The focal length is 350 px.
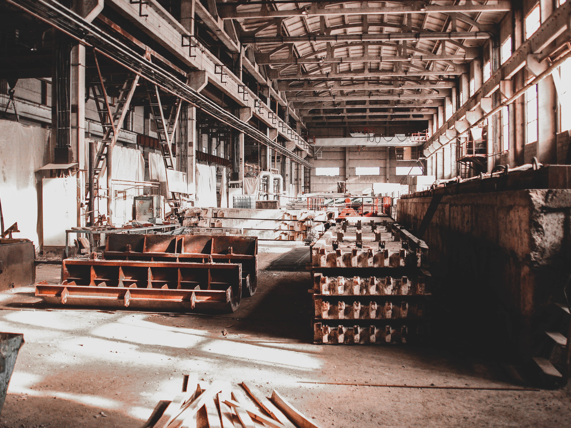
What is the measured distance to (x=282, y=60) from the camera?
1968 centimetres

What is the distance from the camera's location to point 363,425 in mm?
2647

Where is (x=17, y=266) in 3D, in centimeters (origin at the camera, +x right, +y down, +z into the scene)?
(-526, 102, 704)

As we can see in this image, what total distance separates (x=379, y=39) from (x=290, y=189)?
55.6 ft

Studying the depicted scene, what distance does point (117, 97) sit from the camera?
55.9ft

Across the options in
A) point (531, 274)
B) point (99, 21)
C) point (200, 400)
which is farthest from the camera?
point (99, 21)

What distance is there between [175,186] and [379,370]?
12038 mm

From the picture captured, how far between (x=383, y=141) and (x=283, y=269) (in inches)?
1071

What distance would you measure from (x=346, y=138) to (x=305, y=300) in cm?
2935

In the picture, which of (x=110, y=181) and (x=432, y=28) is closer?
(x=110, y=181)

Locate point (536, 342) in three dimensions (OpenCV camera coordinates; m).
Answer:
(2.40, 1.23, 3.33)

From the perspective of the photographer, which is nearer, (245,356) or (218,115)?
(245,356)

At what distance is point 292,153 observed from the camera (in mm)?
29634

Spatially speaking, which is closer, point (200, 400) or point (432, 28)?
point (200, 400)

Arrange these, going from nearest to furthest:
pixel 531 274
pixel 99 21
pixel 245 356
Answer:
pixel 531 274 < pixel 245 356 < pixel 99 21

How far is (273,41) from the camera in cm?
1717

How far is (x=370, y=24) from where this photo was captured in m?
18.4

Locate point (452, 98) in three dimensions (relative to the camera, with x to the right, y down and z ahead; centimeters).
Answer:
(1216, -838, 2538)

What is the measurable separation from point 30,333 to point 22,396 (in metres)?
1.84

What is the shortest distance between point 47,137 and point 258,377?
1034 centimetres

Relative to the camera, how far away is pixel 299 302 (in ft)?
20.8

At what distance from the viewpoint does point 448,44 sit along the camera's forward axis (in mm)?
20080

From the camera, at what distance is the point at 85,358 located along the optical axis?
3.89 m
